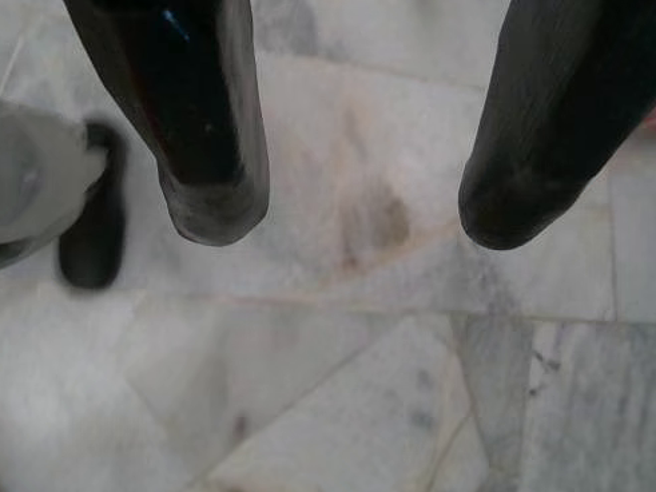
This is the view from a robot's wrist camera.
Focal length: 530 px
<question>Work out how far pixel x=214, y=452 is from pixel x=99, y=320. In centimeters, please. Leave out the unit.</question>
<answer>19.3</answer>
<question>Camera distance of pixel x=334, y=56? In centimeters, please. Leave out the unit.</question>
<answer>67.3</answer>
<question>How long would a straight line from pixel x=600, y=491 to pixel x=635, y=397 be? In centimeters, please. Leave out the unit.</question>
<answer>13.5</answer>
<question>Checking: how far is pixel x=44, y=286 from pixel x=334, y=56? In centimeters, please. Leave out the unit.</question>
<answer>44.1</answer>
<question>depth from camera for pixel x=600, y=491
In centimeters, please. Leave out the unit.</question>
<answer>70.0</answer>
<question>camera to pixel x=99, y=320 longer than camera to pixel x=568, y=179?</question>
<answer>yes</answer>
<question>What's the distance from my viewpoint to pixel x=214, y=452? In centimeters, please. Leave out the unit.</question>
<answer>58.7</answer>
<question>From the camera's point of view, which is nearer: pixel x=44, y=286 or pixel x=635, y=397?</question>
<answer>pixel x=44, y=286</answer>
